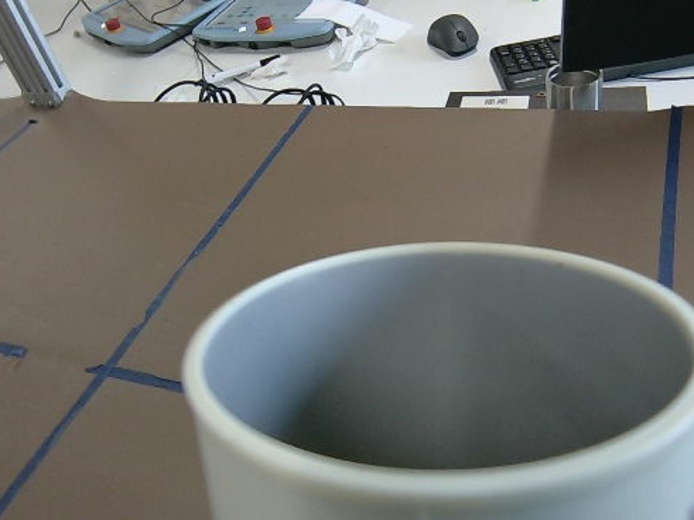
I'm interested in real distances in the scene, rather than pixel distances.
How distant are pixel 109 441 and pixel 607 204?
0.435 metres

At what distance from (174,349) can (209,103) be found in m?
0.419

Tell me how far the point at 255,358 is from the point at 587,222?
46.9 cm

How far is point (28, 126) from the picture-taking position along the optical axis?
0.900m

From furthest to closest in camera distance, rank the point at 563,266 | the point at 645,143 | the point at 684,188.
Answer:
the point at 645,143, the point at 684,188, the point at 563,266

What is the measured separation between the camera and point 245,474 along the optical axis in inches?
3.71

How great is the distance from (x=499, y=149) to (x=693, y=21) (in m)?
0.226

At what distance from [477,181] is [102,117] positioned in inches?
21.05

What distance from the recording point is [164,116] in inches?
33.14

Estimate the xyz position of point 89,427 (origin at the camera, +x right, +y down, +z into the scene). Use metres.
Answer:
(-0.187, 0.122, 0.488)

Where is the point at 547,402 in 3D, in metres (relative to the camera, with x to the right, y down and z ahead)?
(0.042, 0.030, 0.137)

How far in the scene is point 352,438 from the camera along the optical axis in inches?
5.76

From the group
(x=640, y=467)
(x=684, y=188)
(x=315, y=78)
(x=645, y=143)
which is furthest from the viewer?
(x=315, y=78)

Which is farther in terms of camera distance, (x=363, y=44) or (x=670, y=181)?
(x=363, y=44)

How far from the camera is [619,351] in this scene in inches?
5.07

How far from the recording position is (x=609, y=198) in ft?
1.824

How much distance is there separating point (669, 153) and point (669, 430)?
560 millimetres

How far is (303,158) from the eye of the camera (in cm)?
70.2

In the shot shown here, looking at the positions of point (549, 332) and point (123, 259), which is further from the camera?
point (123, 259)

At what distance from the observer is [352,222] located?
23.78 inches

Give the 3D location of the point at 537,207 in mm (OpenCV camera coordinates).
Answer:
(168, -47, 568)

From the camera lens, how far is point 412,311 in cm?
13.5
